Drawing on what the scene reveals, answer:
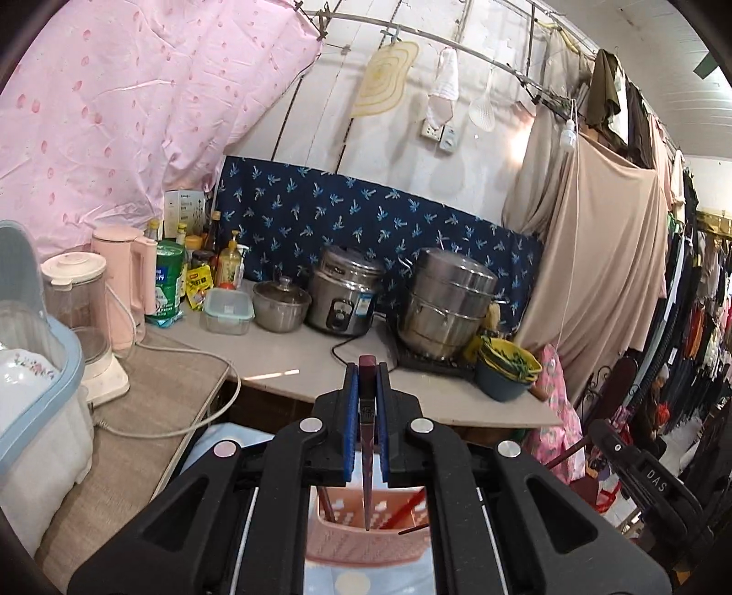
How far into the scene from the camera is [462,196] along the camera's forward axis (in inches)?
46.72

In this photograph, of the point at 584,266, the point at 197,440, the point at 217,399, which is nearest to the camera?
the point at 197,440

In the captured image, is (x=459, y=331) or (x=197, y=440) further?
(x=459, y=331)

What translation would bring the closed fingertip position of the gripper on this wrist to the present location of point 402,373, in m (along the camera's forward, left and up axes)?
(0.703, -0.109, -0.199)

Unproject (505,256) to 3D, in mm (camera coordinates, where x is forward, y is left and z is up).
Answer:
(1133, -614, 180)

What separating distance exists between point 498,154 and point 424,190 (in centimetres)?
44.9

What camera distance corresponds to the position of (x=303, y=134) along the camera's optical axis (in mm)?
1044

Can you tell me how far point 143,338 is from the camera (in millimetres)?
501

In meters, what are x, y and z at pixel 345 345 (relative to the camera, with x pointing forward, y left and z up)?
(0.886, 0.067, -0.155)

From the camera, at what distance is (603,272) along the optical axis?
0.983m

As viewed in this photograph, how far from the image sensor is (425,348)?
0.865 m

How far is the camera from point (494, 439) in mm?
872

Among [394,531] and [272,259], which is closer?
[394,531]

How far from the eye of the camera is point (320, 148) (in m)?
1.072

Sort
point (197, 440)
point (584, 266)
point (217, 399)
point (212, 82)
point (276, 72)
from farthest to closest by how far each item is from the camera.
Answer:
point (584, 266), point (276, 72), point (212, 82), point (217, 399), point (197, 440)

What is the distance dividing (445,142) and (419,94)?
0.879 ft

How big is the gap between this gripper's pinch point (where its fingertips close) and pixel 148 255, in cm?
51.5

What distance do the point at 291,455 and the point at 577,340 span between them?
4.960 ft

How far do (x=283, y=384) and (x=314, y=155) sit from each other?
93.3cm

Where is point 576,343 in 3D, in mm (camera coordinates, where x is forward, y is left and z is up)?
(1118, -1057, -234)

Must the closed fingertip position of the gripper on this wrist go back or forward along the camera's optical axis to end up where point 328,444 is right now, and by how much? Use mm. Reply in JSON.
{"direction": "back", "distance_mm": 58}

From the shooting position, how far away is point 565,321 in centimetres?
110.7

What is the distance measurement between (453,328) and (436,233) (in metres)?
0.454

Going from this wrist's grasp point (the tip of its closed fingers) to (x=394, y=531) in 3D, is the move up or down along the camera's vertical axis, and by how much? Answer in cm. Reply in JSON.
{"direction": "down", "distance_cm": 23.1}

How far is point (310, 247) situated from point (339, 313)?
1.220 feet

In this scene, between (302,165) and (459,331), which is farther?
(302,165)

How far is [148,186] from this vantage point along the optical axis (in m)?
0.571
